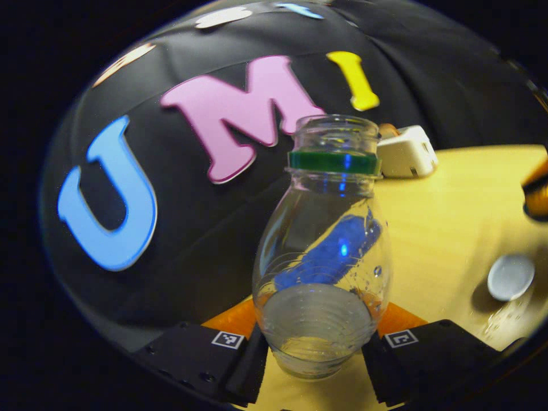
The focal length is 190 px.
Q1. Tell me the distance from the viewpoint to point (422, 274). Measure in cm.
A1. ~16.6 cm

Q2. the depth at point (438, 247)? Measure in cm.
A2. ~17.5 cm

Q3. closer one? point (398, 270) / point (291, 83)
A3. point (398, 270)

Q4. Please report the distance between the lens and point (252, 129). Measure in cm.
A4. ~35.9 cm

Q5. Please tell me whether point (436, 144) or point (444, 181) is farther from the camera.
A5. point (436, 144)

